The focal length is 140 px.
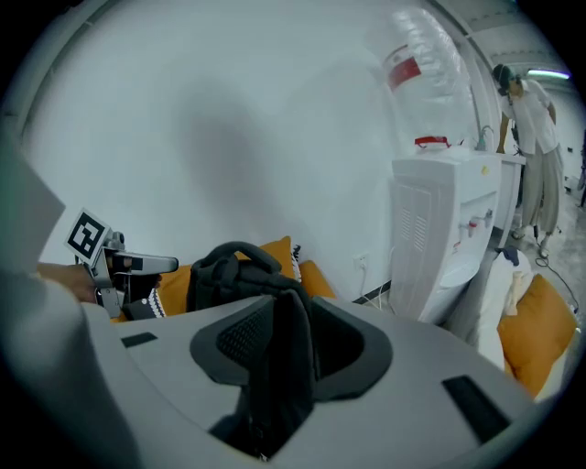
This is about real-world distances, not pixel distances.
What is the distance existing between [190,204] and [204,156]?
172mm

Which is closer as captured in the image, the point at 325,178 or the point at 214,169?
the point at 214,169

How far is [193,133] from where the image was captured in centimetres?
33.6

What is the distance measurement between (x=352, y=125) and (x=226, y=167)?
1.532 ft

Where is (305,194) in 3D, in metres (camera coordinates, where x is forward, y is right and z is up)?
(0.477, 0.044, 0.132)

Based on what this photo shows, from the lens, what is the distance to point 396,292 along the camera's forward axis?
60.3 cm

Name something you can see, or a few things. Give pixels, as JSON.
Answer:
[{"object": "person", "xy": [526, 100]}, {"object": "white water dispenser", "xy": [440, 230]}]

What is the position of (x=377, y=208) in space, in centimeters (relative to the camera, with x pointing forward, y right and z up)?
(54.7, 37.1, 10.4)

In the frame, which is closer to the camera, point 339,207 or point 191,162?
point 191,162

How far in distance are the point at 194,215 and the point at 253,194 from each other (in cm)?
22.7

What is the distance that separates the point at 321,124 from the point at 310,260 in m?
0.516

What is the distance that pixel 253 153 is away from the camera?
15.75 inches

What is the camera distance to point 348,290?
0.688 meters

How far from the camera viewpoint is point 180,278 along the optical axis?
359mm

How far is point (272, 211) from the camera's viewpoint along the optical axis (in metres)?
0.478

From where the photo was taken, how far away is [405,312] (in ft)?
1.733

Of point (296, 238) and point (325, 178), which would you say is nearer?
point (325, 178)

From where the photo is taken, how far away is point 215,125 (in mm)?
343
